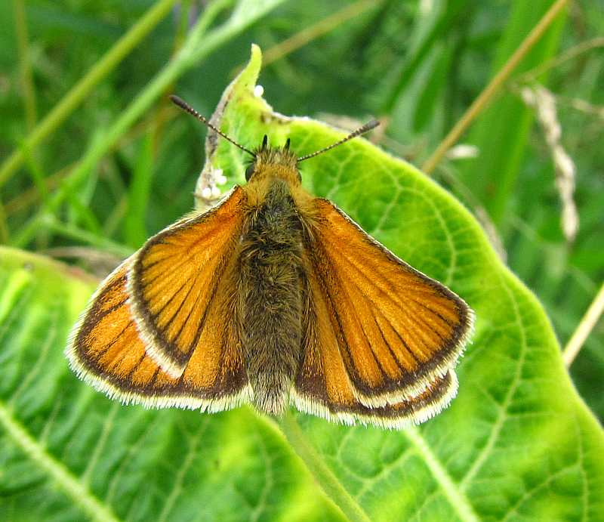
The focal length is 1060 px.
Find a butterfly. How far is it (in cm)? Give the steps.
Position in the image: (274, 311)
Endpoints: (93, 296), (470, 326)
Apparent span = √((470 − 93)² + (326 − 296)²) = 378 px
True span ≈ 2.3 cm
Distance from the camera = focal length × true span / apparent span = 1060 × 2.3 / 378 = 6.4 cm
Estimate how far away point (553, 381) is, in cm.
6.1
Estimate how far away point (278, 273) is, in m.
0.07
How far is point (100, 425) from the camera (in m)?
0.06
